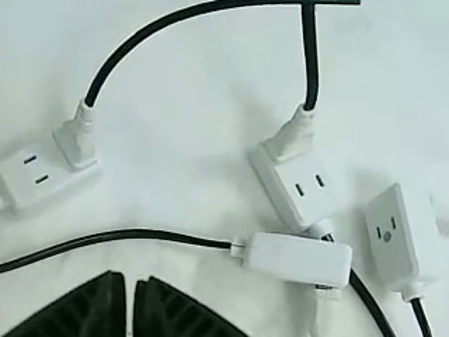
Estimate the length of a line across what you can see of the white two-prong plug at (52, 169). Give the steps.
True size ≈ 3.4 cm
Edges: (34, 144), (71, 195)
Apparent size = √((71 - 34)² + (195 - 144)²) = 63 px
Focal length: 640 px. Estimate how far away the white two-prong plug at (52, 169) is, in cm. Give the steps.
Distance = focal length × true size / apparent size = 640 × 3.4 / 63 = 34.5 cm
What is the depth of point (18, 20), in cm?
37.9
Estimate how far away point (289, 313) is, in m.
0.327
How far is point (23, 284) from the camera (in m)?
0.326
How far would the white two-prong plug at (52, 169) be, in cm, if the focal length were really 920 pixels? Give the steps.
Distance = focal length × true size / apparent size = 920 × 3.4 / 63 = 49.7 cm
